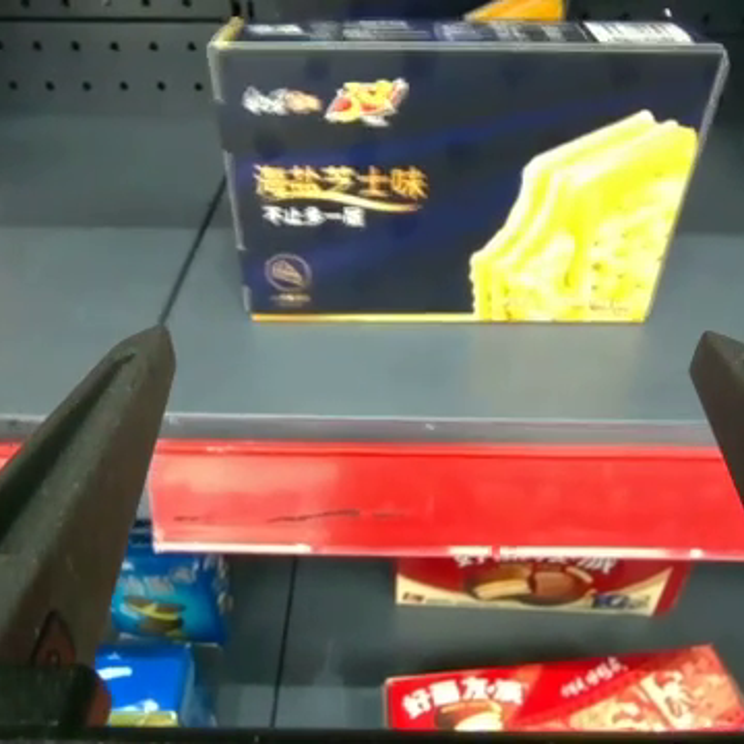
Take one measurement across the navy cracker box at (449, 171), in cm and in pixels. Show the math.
True size: about 16.6 cm
Edges: (228, 171), (691, 171)
Apparent size = 691 - 228 = 463 px
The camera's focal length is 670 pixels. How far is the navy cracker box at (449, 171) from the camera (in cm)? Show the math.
Depth = focal length * true size / apparent size = 670 * 16.6 / 463 = 24.0 cm
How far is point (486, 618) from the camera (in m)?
0.64
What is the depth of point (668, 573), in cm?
59.8
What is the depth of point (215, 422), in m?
0.24
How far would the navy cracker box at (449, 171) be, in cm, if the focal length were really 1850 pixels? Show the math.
Depth = focal length * true size / apparent size = 1850 * 16.6 / 463 = 66.3 cm
